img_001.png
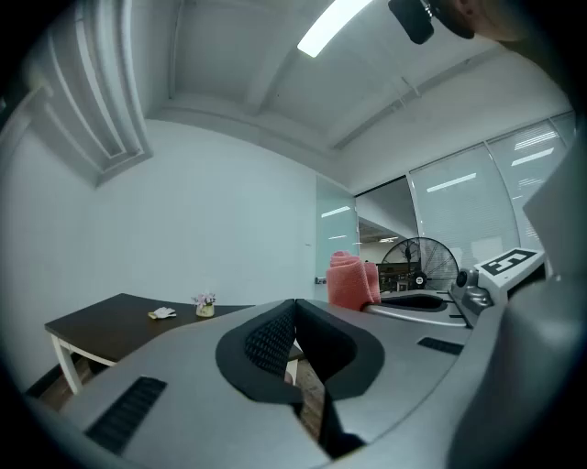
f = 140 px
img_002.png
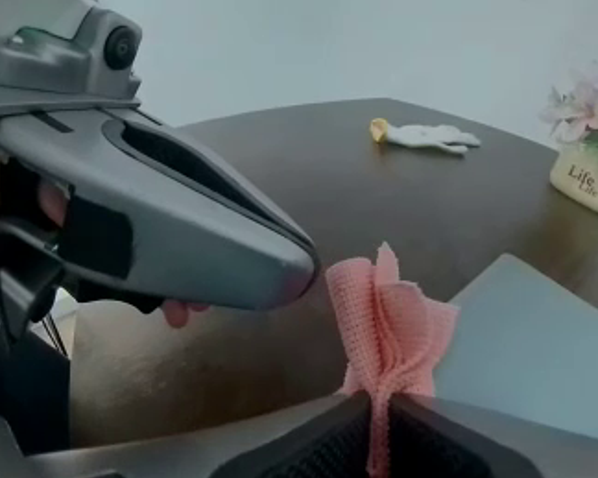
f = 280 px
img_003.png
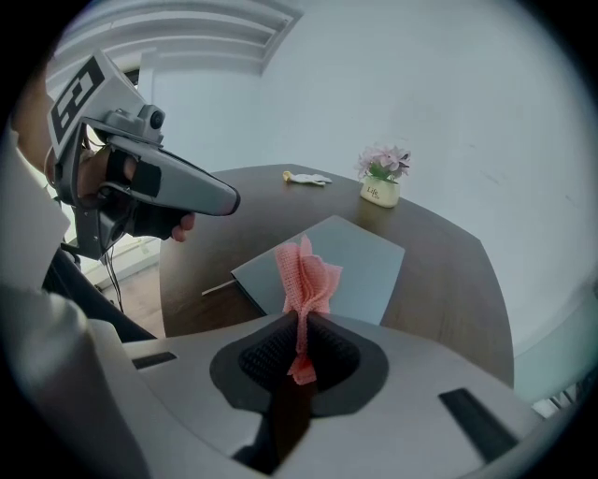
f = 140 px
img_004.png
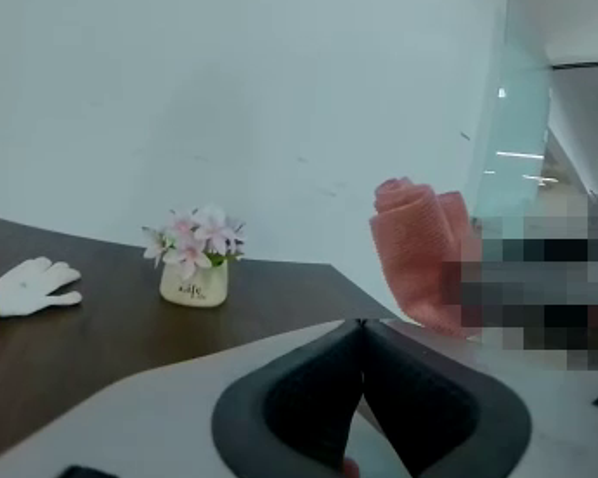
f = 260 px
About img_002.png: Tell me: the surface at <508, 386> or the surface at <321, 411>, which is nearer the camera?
The surface at <321, 411>.
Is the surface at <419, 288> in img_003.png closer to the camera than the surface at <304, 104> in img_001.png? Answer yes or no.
Yes.
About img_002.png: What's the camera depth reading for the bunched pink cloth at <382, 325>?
0.11m.
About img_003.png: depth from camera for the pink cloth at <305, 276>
0.12m.
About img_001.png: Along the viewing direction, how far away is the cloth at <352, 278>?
0.13m.
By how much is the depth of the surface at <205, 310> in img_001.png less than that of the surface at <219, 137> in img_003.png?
0.17m.
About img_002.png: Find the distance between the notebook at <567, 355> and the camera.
0.11m.
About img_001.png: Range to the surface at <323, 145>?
2.67m.
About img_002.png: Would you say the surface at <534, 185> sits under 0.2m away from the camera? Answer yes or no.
No.
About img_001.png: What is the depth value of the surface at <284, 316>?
0.09m.
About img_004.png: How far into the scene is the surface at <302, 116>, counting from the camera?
0.76m.
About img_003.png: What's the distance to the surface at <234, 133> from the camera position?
1.06m.
